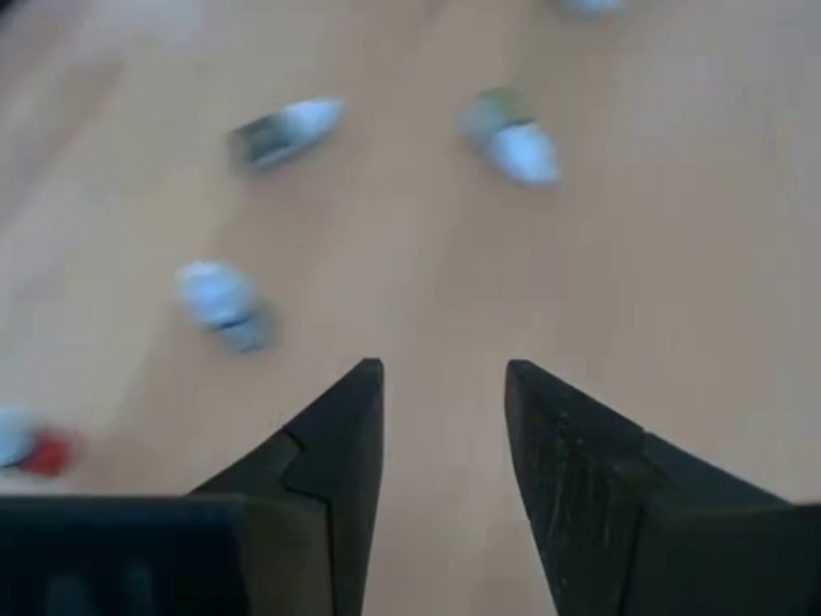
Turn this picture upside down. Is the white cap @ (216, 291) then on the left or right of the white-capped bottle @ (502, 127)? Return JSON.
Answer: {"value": "right"}
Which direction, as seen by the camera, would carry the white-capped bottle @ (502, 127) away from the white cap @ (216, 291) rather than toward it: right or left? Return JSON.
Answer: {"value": "right"}
